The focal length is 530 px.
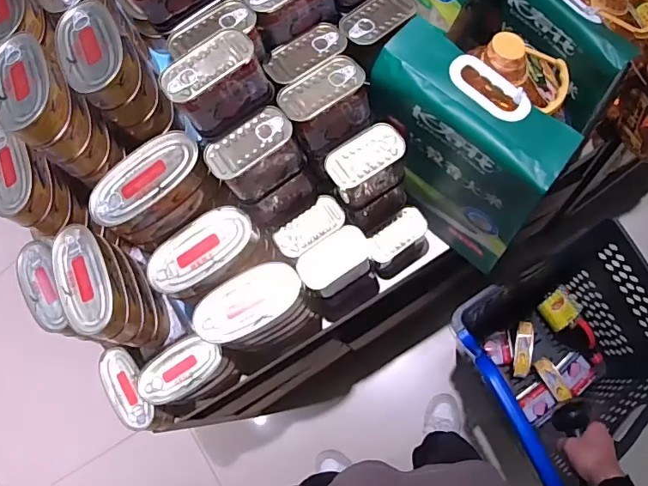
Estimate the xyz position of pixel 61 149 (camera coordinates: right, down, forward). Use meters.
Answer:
(-0.274, -0.109, 0.508)

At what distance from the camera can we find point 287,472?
1362mm

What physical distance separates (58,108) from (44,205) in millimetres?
147

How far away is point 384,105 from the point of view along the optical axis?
64.2cm

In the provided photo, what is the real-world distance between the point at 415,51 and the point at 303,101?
0.491ft

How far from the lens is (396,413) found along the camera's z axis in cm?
138.6

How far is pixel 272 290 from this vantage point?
655mm

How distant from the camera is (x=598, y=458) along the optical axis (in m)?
0.573

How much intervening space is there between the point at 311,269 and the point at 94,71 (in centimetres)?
36.3

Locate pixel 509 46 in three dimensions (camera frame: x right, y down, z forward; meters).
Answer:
(0.215, -0.228, 0.546)

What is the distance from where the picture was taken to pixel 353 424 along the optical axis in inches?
55.22

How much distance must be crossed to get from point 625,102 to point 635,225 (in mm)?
935

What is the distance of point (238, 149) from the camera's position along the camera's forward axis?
0.559 meters

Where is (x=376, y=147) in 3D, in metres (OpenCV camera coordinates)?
(0.065, -0.116, 0.633)

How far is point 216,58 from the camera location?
49.4cm

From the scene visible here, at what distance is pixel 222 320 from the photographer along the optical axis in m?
0.641
